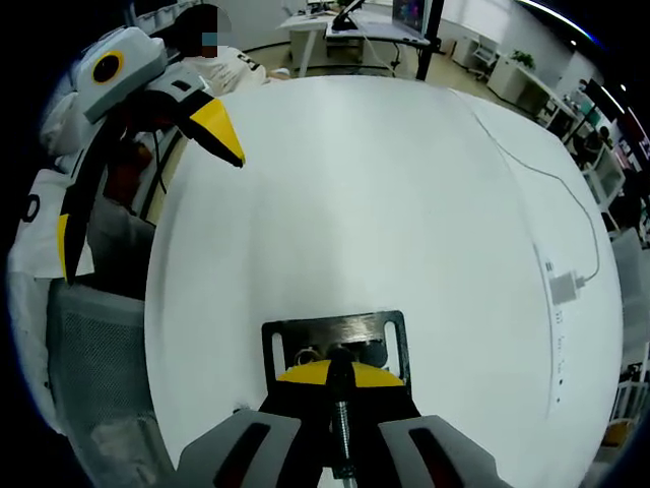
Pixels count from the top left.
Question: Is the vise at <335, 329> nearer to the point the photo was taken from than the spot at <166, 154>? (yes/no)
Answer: yes

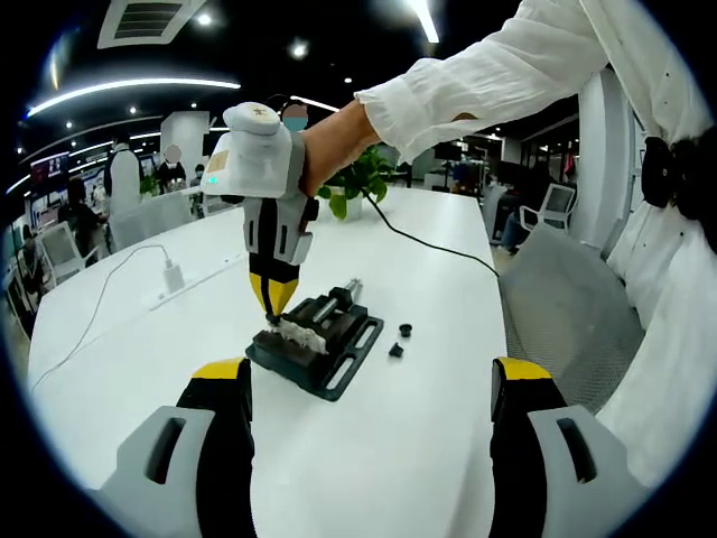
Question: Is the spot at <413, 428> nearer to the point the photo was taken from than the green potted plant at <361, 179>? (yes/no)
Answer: yes

